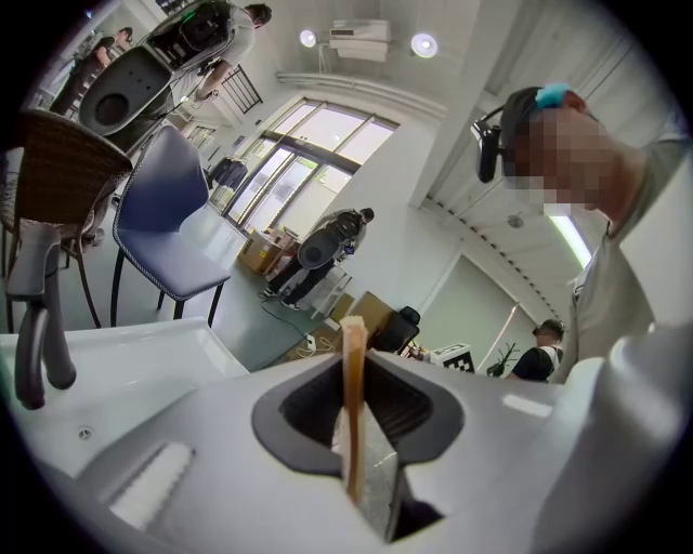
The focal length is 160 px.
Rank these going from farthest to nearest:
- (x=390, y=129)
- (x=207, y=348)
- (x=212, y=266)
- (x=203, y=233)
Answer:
(x=390, y=129), (x=203, y=233), (x=212, y=266), (x=207, y=348)

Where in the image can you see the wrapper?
[353,378]

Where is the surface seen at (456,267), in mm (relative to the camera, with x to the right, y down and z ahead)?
(1841, -129, 2540)

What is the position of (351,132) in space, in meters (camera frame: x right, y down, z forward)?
(0.039, -3.405, 3.170)

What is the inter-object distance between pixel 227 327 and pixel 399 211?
2785mm

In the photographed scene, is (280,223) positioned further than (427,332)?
Yes

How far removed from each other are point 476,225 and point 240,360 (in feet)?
10.945

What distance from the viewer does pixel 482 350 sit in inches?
96.55

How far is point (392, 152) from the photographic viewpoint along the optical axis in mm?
2715

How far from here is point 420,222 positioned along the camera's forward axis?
8.497 ft

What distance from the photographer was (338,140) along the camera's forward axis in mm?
3188

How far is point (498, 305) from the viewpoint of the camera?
245.1cm

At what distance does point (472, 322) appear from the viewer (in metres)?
2.486

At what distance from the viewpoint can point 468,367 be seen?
19.8 cm

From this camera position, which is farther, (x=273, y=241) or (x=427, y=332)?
(x=427, y=332)

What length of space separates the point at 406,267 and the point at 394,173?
69.24 inches

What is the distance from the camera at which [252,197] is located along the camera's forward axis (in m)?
3.291

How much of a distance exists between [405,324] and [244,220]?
3.883m
